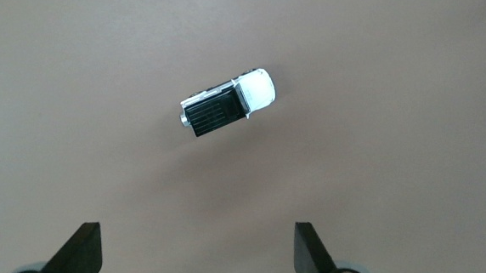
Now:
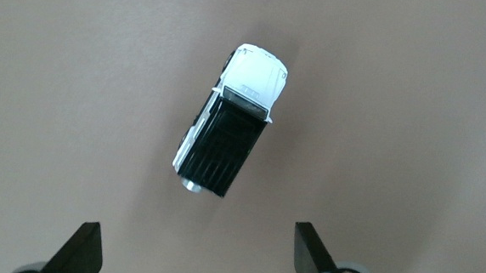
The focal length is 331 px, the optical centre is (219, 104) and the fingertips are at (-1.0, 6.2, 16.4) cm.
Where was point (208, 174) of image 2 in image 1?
[198, 120]
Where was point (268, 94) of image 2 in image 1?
[256, 104]
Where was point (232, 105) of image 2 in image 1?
[236, 95]
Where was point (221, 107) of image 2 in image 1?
[230, 92]
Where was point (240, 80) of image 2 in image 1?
[248, 86]
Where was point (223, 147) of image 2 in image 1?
[216, 112]
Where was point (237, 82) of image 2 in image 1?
[246, 86]
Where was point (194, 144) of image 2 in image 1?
[201, 100]
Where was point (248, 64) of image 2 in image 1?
[258, 81]
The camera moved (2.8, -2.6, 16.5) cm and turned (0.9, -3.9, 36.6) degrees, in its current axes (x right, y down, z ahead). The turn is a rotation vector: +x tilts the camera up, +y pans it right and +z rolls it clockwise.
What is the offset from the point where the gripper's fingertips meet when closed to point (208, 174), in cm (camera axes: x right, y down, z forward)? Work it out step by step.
In image 1: (198, 120)
Lens distortion: small
With the camera's turn undone = (198, 120) rotated by (-0.9, 3.9, -36.6) degrees = (234, 127)
Disparity in y = 127 - 174 = -47 px
Pixels from centre = 127 - 104 = 23 px
Depth = (focal length * move down - pixels from centre * move ahead) / disparity = (331 * (-2.6) - 23 * 16.5) / (-47) = (-860.6 - 379.5) / (-47) = -1240.1 / (-47) = 26.4 cm
Right of the camera = (x - centre x) * depth / focal length = (208 - 219) * 26.4 / 331 = -0.9 cm
Down from the camera = (y - centre y) * depth / focal length = (174 - 104) * 26.4 / 331 = 5.6 cm
Offset = (right, down, depth) - fingertips = (-0.9, 5.6, 26.4) - (-1.0, 6.2, 16.4) = (0.1, -0.6, 10.0) cm
Between the fingers? no
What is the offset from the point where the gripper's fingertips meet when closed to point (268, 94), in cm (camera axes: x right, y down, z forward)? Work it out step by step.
In image 1: (256, 104)
Lens distortion: small, but the parallax is too slight for a reliable depth
Depth by eye ~ 26.9 cm
Right of the camera = (x - centre x) * depth / focal length = (268 - 219) * 26.9 / 331 = 4.0 cm
Down from the camera = (y - centre y) * depth / focal length = (94 - 104) * 26.9 / 331 = -0.8 cm
Offset = (right, down, depth) - fingertips = (4.0, -0.8, 26.9) - (-1.0, 6.2, 16.4) = (5.0, -7.0, 10.5) cm
Between the fingers? no
